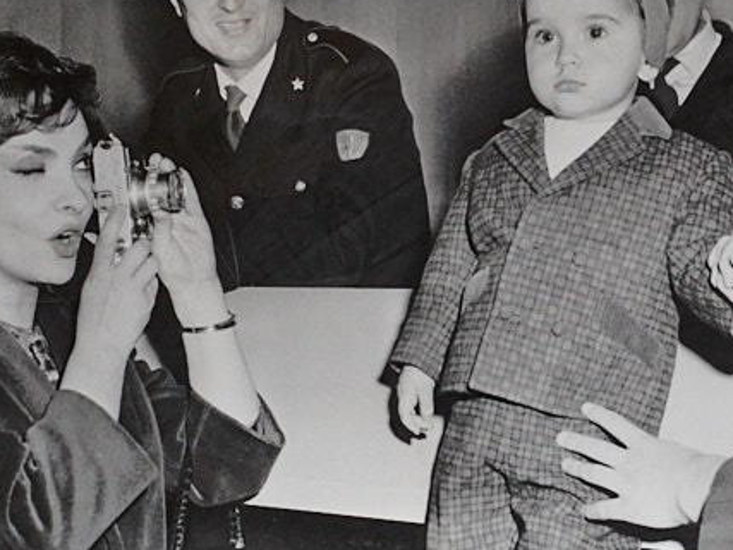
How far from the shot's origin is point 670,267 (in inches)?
65.4

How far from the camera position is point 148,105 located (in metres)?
1.96

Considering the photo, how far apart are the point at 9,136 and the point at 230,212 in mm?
378

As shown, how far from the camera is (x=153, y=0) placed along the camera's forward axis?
77.7 inches

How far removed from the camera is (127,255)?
6.12 ft

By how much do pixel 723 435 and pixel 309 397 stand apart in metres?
0.66

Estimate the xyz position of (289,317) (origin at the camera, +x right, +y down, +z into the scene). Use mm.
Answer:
(-129, 70, 1897)

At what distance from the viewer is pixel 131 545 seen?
1.83m

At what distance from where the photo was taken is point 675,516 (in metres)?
1.66

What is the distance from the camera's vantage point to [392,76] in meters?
1.88

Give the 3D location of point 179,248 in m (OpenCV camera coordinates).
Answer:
(-0.31, -0.04, 1.89)

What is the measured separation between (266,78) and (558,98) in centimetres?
51

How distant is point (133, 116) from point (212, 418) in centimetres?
54

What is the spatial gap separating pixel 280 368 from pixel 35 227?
462mm

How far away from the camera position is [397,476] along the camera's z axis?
6.05 feet

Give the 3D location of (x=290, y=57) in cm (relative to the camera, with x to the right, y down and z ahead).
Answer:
(-13, -37, 193)

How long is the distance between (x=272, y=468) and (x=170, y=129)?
60 centimetres

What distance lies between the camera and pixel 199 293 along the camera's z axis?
189 cm
